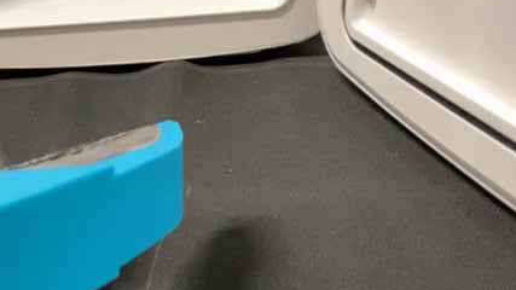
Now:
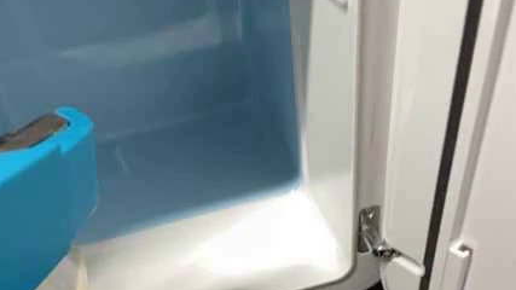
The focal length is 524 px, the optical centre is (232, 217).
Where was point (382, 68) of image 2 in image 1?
out of view
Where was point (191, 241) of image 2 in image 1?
out of view
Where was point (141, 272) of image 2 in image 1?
out of view
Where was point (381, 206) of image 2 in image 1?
out of view
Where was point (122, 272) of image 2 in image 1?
out of view
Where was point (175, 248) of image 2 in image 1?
out of view
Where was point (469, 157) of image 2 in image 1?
out of view
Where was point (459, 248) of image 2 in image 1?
out of view
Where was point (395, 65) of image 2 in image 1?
out of view
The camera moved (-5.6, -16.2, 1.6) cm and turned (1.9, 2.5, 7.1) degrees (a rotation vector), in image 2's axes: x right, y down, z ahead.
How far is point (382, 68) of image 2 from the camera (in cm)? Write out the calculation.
Same point in image 1: out of view, so can't triangulate
Depth by eye ≈ 20.0 cm
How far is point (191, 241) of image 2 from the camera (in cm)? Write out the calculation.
Same point in image 1: out of view, so can't triangulate
Depth by eye ≈ 34.7 cm
